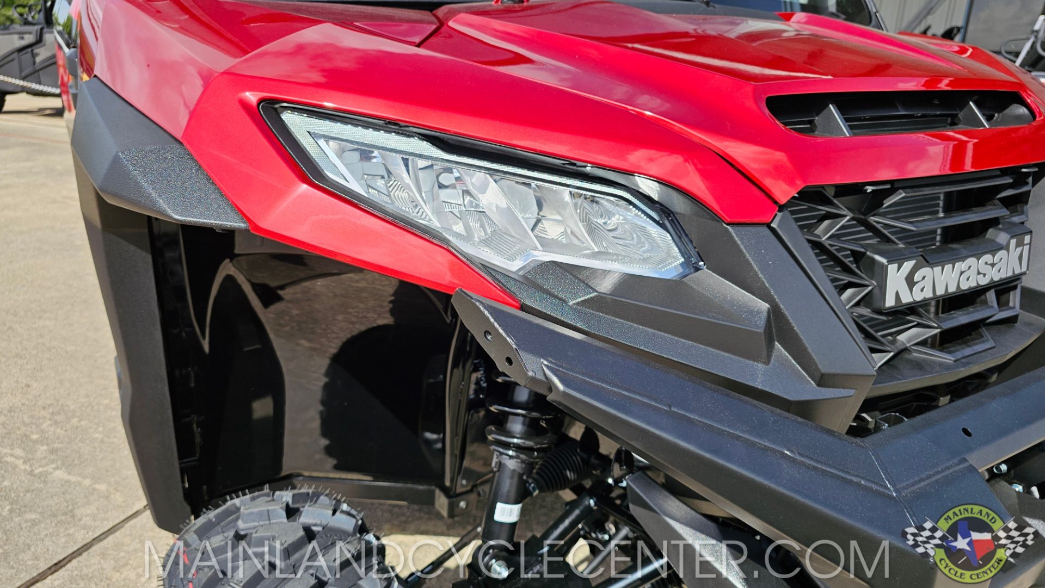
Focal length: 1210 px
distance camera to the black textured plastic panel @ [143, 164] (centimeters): 105.1
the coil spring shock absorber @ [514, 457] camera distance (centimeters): 118.9
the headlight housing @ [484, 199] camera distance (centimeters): 101.6
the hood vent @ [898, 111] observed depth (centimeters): 113.4
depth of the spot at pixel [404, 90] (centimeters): 101.9
